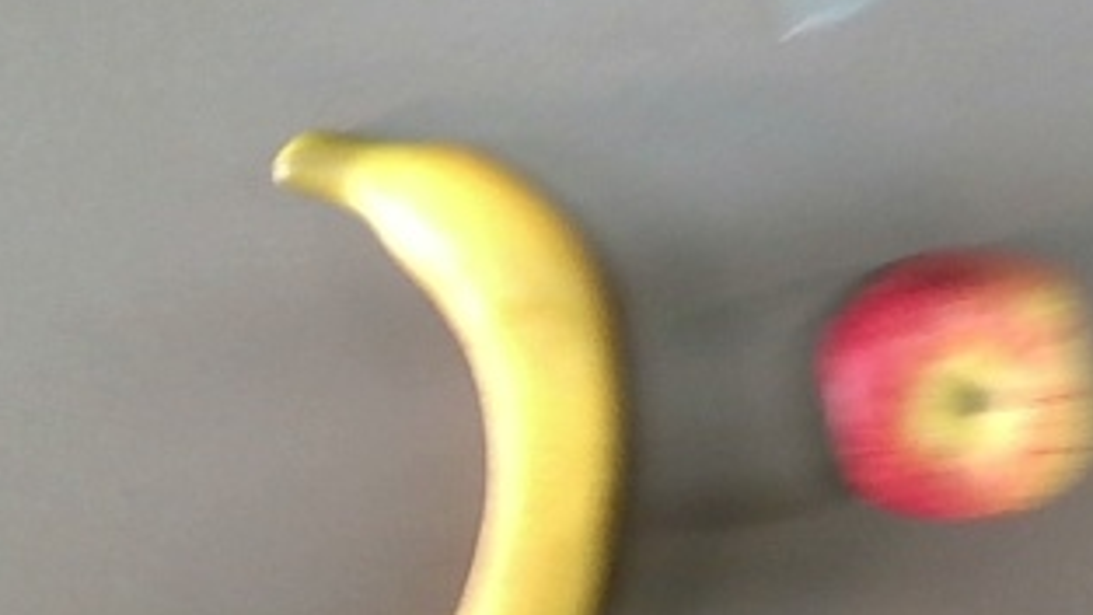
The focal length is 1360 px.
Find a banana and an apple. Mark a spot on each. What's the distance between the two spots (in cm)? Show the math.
Banana: pixel (515, 438), depth ≈ 36.4 cm
Apple: pixel (965, 386), depth ≈ 33.0 cm
Offset in the image plane ≈ 11.5 cm
Depth offset = 36.4 − 33.0 = 3.4 cm
Distance = √(offset in the image plane² + depth offset²) = √(11.5² + 3.4²) = 12.0 cm
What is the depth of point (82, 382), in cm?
39.3
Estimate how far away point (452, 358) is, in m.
0.390
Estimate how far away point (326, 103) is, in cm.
37.1
